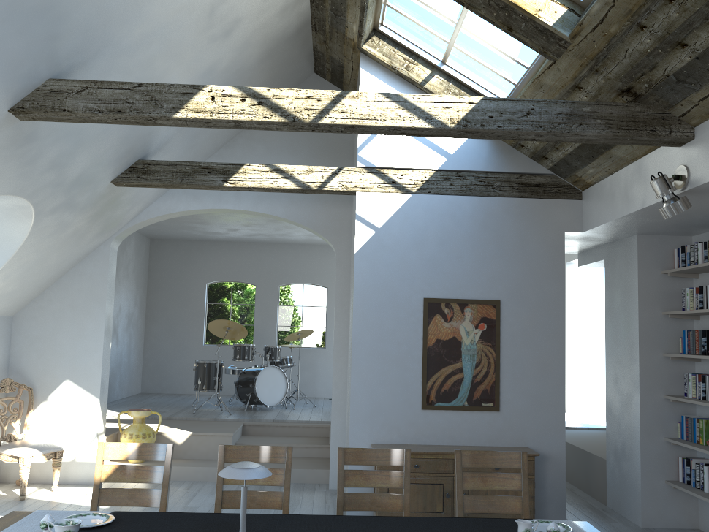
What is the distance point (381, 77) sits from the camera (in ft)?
21.0

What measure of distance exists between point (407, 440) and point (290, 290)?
22.8ft

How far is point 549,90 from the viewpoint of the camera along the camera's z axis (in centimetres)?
503

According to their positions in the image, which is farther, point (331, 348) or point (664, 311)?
point (331, 348)

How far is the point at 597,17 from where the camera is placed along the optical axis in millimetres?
3960

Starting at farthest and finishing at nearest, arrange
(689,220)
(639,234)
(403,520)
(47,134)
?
(639,234) > (689,220) > (47,134) > (403,520)

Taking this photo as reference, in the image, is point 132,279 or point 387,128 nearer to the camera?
point 387,128

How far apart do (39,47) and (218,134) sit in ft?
10.6

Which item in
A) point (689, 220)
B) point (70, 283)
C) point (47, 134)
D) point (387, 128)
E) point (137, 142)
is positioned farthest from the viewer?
point (70, 283)

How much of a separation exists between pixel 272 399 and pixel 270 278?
3116 millimetres

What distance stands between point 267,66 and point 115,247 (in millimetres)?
2800

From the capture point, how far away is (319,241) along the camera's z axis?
40.1ft

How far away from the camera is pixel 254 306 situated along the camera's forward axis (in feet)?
41.3

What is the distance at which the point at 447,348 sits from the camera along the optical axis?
20.1 ft

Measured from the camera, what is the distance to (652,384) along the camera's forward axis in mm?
6162

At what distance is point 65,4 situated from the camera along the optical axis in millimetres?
3804

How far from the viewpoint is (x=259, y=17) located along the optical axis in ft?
18.4

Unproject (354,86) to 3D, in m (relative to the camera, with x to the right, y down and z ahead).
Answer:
(0.00, -2.03, 7.33)

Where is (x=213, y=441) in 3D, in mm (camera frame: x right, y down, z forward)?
(-1715, 2143, 7895)

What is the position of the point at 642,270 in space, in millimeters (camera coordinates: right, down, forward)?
(2797, 46, 6276)

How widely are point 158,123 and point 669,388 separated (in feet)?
16.9

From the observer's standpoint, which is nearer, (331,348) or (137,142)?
(137,142)

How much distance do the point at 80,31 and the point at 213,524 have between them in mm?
3077
